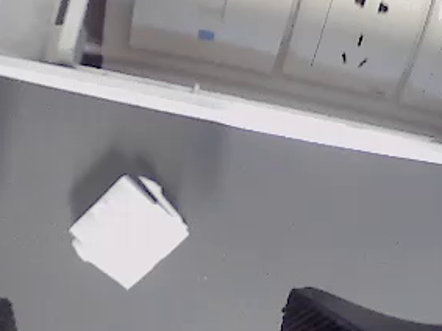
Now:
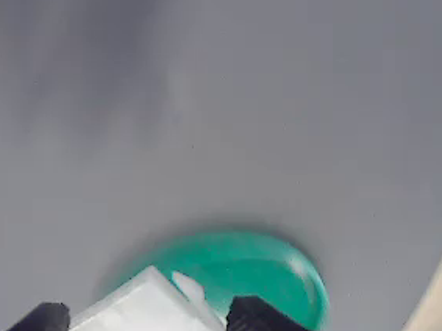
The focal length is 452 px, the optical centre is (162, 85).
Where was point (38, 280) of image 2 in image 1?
out of view
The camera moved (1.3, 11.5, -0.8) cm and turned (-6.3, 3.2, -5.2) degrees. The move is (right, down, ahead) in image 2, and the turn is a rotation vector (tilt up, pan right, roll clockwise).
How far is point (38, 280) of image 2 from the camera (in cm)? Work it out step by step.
Match in image 1: out of view, so can't triangulate
Depth by eye ≈ 13.3 cm
